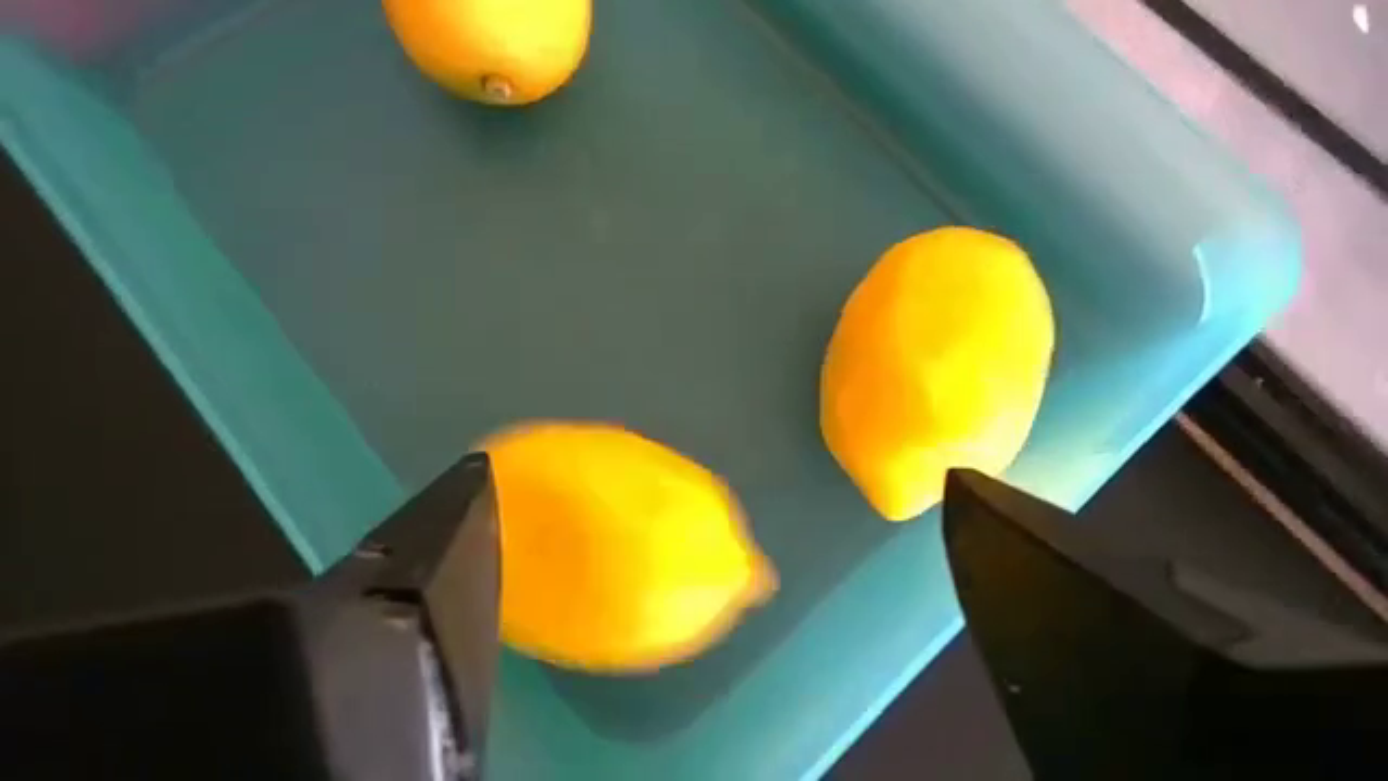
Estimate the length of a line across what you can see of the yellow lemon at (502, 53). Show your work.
True span ≈ 4.7 cm
Endpoints: (408, 53), (584, 53)
Span in the image = 584 - 408 = 176 px
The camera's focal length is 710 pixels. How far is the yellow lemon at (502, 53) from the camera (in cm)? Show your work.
Distance from the camera = focal length · true span / span in the image = 710 · 4.7 / 176 = 19.0 cm
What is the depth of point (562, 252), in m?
0.215
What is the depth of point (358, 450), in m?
0.193
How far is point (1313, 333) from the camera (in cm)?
22.0
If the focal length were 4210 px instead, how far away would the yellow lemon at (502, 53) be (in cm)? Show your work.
Distance from the camera = focal length · true span / span in the image = 4210 · 4.7 / 176 = 112.4 cm
